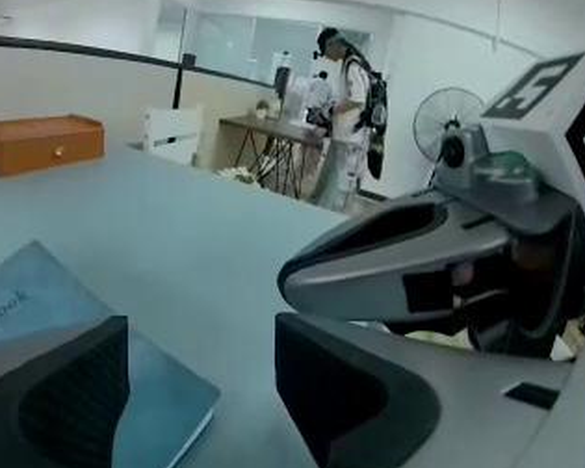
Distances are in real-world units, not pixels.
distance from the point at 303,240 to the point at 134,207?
Approx. 26.6 cm.
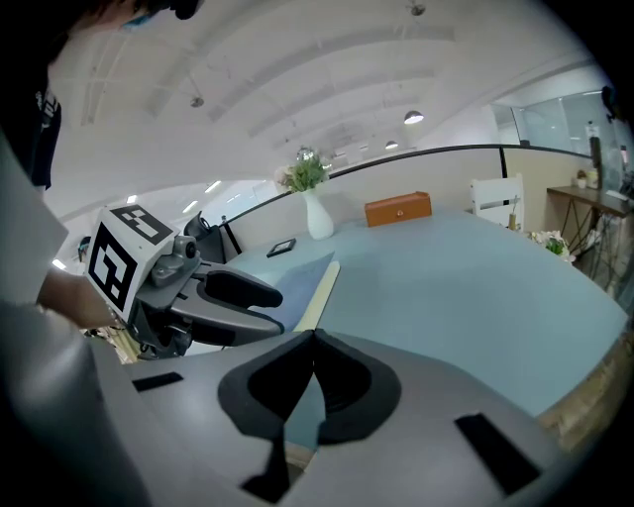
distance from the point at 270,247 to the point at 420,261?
Approx. 70.4 cm.
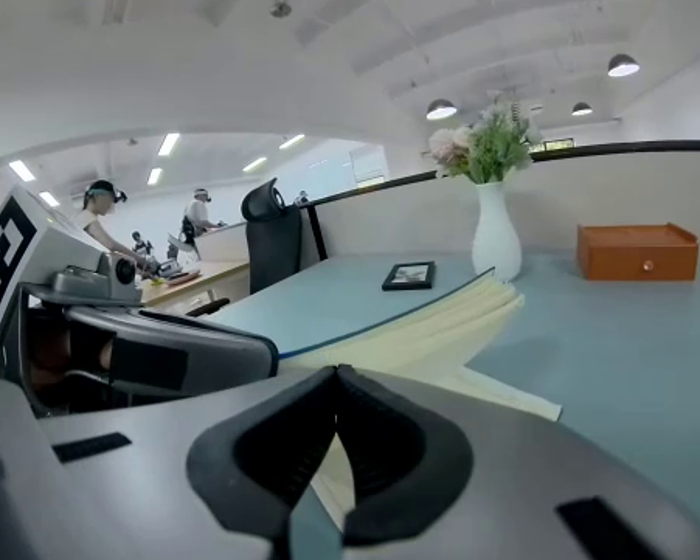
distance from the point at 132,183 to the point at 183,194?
Approx. 109.5 cm.
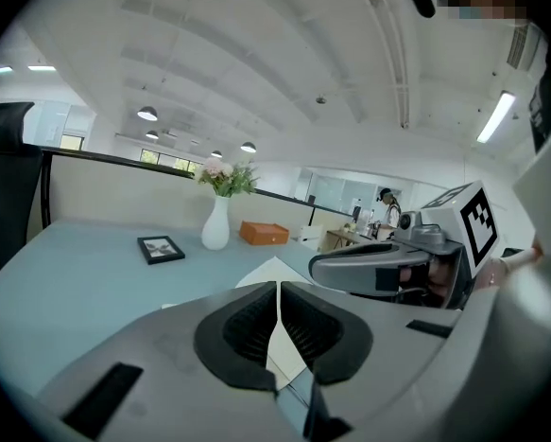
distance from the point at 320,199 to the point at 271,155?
Approx. 247.2 cm.
